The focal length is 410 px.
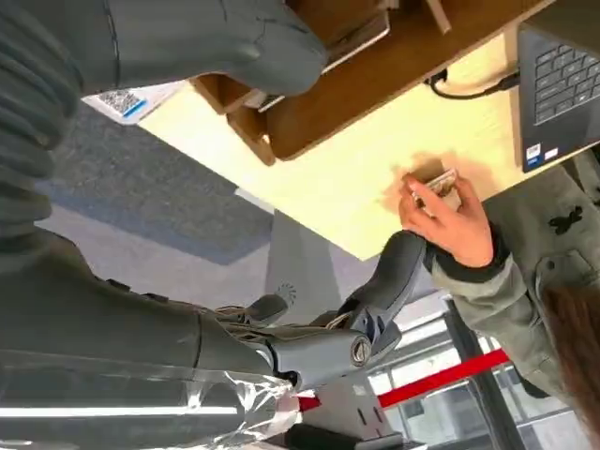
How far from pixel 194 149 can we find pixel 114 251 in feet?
5.526

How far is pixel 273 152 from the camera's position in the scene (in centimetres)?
20.7

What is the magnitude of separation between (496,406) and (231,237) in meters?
2.106

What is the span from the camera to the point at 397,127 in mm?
412

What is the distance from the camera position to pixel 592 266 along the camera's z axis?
642 mm

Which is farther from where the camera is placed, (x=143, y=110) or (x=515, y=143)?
(x=515, y=143)

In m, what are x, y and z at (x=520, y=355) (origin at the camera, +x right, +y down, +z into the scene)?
(0.382, 0.226, 0.670)

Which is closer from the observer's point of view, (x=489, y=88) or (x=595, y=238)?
(x=489, y=88)

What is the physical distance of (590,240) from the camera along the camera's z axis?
664mm

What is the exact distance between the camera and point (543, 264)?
0.676m

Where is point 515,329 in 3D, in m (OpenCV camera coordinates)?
(0.361, 0.175, 0.652)

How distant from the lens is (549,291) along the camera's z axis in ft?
2.103

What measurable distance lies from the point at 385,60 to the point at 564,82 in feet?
1.013

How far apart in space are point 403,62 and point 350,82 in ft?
0.088

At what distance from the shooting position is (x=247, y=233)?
6.507 feet

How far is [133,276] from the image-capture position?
2098 millimetres

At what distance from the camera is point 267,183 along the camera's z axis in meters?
0.445

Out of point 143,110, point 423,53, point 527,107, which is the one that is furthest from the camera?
point 527,107

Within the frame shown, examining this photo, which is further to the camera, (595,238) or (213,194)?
(213,194)

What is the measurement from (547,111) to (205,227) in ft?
5.253

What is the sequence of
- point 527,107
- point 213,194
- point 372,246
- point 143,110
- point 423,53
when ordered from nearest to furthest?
point 423,53 → point 143,110 → point 527,107 → point 372,246 → point 213,194

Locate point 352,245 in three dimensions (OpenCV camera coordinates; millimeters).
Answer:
(79, 30, 606)

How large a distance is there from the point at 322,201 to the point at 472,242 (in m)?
0.196
